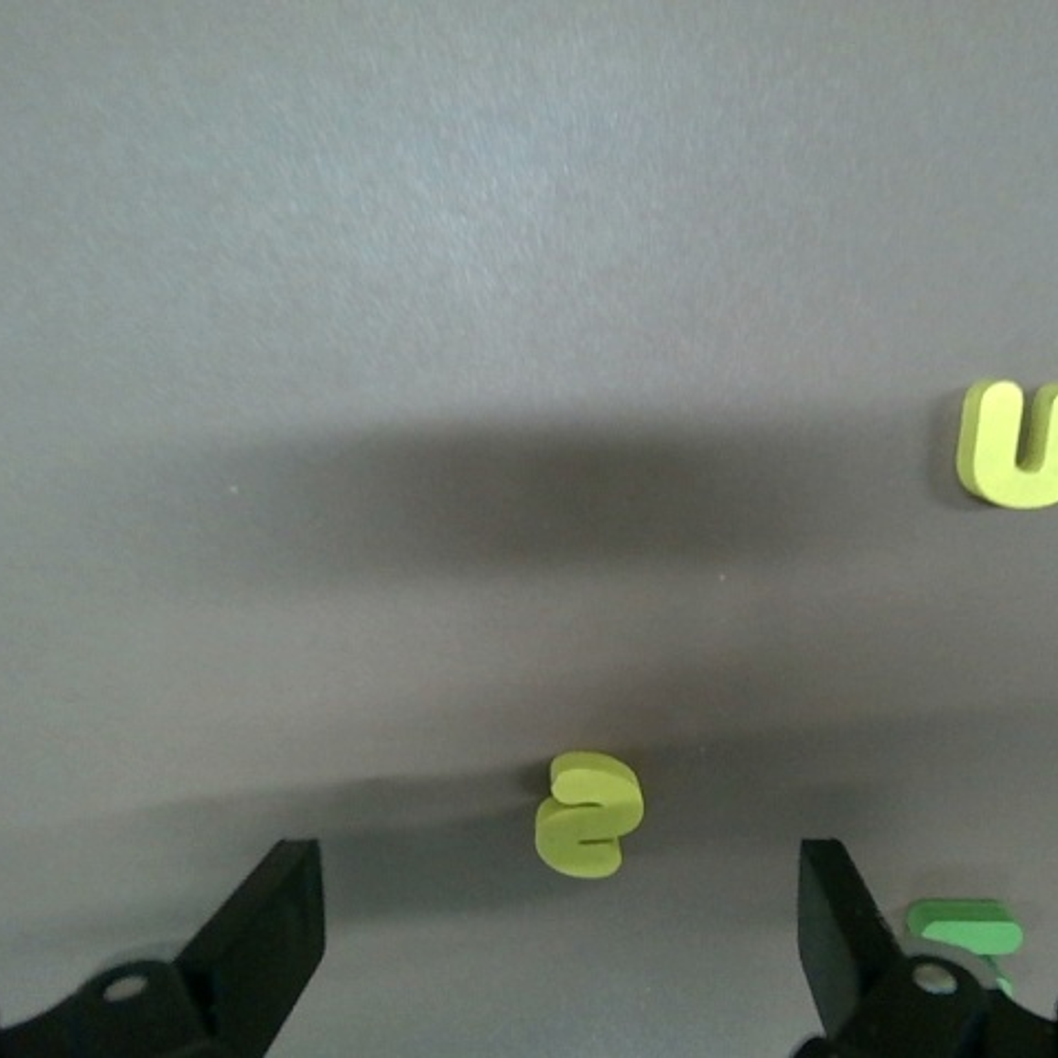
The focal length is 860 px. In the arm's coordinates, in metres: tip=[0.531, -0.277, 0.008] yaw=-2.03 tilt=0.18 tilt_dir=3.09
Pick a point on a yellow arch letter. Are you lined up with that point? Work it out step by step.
Yellow arch letter: pixel (1028, 441)
Where the gripper would land: (560, 829)
Gap right in the picture ≈ 0.095 m
Gap up in the picture ≈ 0.076 m
Picture right, in the arm's axes = (cos(yaw), sin(yaw)) = (cos(-2.03), sin(-2.03)) = (-0.443, -0.896)
Picture up, in the arm's axes = (-sin(yaw), cos(yaw)) = (0.896, -0.443)
Move = gap right × picture right + gap up × picture up = 0.095 × (-0.443, -0.896) + 0.076 × (0.896, -0.443) = (0.026, -0.119) m
Goal = tip + move = (0.531, -0.277) + (0.026, -0.119) = (0.557, -0.396) m
Length of the move = √(0.026² + (-0.119)²) = 0.122 m
Lined up (within 0.02 m)? 0.122 ≥ 0.02, so no
